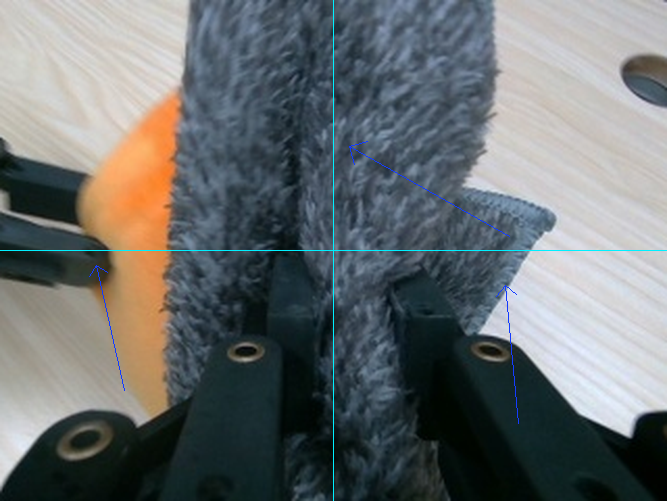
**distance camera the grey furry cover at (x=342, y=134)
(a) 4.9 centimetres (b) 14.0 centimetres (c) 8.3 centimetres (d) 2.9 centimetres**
c

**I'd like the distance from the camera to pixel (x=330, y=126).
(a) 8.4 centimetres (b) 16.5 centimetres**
a

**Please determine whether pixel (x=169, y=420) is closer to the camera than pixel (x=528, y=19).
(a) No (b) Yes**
b

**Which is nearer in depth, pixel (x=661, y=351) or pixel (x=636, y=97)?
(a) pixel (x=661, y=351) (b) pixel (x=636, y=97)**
a

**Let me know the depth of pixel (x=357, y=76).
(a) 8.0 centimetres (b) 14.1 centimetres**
a

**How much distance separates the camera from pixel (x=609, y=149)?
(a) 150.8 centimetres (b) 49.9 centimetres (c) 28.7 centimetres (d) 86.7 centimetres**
c

